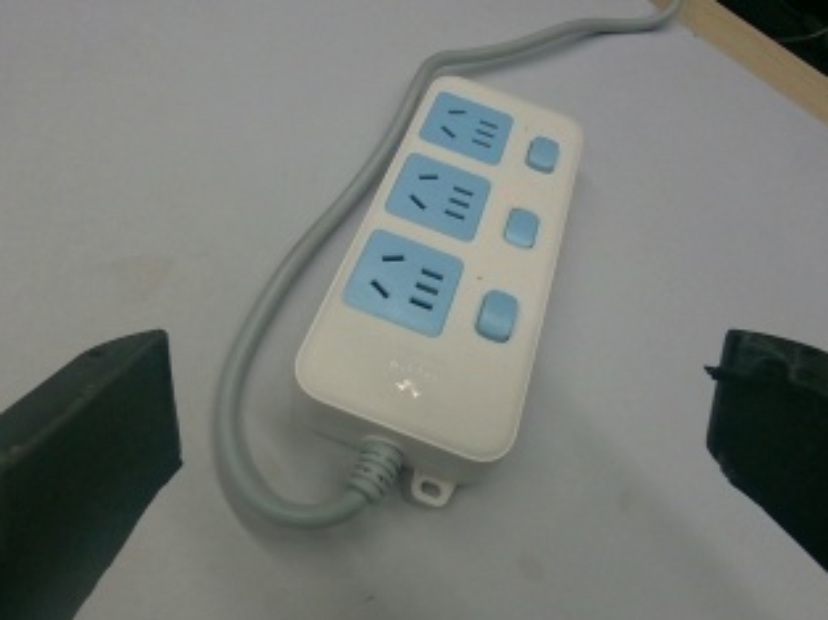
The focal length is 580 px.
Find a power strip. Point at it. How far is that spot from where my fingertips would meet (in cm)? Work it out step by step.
Where the fingertips would meet: pixel (437, 349), depth ~ 11.2 cm
Power strip: pixel (454, 265), depth ~ 19.8 cm
Ahead = object depth - fingertip depth = 19.8 - 11.2 = 8.6 cm
Right of the fingertips ~ 1.3 cm
Down from the fingertips ~ -2.4 cm
Total distance = sqrt(ahead**2 + right**2 + down**2) = sqrt(8.6**2 + 1.3**2 + (-2.4)**2) = 9.0 cm
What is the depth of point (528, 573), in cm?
17.8
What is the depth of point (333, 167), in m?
0.25
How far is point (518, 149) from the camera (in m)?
0.23
